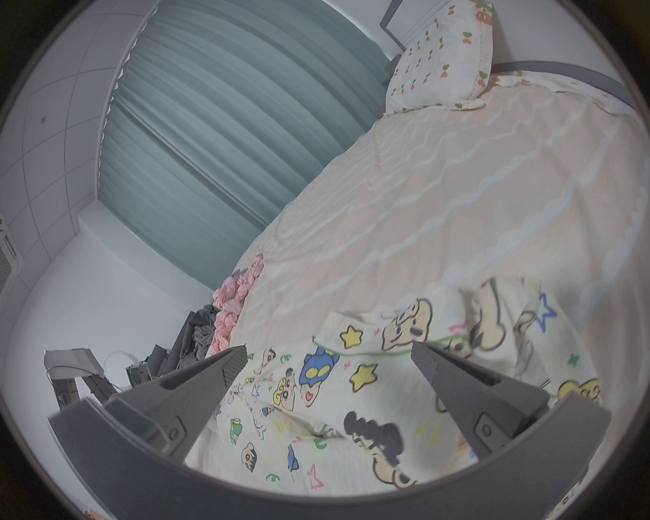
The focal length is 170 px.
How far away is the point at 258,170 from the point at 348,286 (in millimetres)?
1444

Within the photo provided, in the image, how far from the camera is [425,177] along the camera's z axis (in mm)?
231

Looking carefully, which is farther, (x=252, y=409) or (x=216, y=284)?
(x=216, y=284)

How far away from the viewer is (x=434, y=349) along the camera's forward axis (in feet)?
0.238

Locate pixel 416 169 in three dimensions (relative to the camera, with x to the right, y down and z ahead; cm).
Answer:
(16.0, -15.8, 26.3)

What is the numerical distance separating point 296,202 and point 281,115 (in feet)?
2.403

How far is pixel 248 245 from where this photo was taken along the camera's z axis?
1.781 metres

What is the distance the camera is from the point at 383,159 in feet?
1.310

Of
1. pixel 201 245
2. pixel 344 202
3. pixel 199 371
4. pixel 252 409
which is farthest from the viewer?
pixel 201 245

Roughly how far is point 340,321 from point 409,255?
103mm

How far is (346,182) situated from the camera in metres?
0.520

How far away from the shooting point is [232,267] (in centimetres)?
201.6

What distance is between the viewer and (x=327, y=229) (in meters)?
0.399

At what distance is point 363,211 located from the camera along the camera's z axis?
0.315m

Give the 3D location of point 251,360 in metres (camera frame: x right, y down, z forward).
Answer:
(-0.134, 0.183, 0.282)

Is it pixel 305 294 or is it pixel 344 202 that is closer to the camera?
pixel 305 294

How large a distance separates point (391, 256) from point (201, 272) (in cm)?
262.3

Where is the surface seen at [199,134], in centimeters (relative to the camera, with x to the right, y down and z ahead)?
(-104.5, -105.2, 107.2)

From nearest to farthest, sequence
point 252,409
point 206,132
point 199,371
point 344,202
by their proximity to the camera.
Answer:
point 199,371, point 252,409, point 344,202, point 206,132

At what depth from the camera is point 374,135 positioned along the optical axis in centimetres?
64.1

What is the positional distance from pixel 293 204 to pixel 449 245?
1017mm

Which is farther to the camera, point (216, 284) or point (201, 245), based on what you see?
point (216, 284)

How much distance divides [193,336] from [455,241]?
983 millimetres
